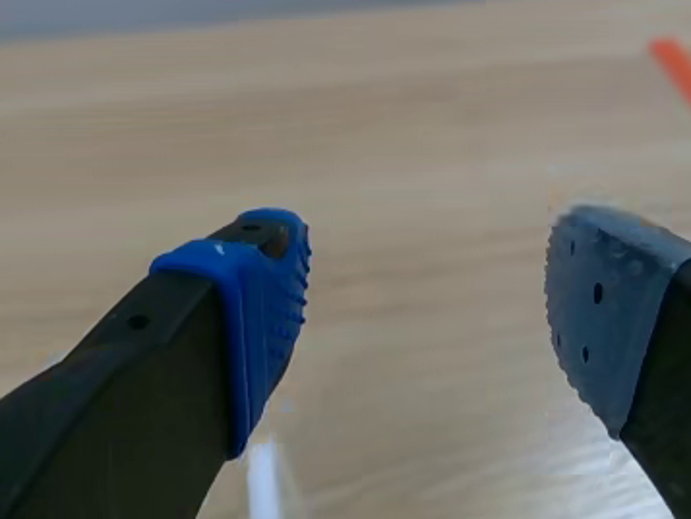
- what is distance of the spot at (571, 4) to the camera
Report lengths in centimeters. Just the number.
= 48
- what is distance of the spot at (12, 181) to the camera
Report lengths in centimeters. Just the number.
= 38
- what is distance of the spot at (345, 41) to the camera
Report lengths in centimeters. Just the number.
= 45
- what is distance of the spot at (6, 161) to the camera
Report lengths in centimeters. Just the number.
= 39
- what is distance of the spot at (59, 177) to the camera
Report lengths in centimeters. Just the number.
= 38
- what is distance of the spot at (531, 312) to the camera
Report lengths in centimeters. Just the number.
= 33
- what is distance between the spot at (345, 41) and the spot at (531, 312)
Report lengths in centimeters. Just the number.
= 21
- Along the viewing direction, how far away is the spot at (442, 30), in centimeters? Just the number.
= 46
